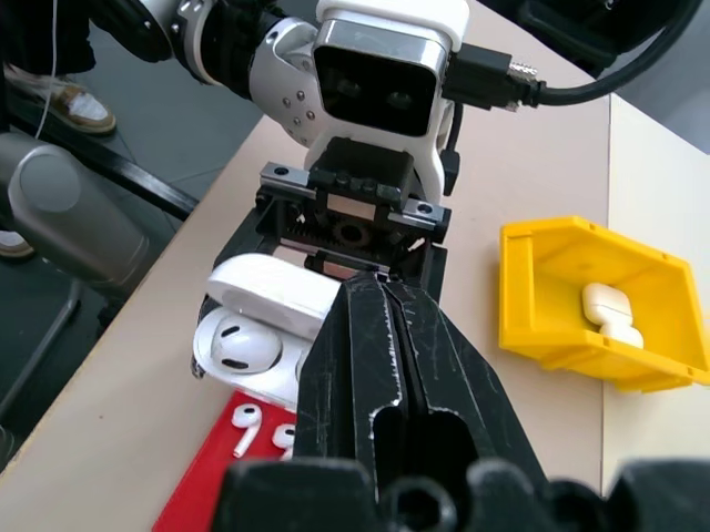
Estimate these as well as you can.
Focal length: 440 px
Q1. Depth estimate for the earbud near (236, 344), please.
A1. 12.2 centimeters

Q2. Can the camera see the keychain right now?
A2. No

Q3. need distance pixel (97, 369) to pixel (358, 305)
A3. 25.1 centimeters

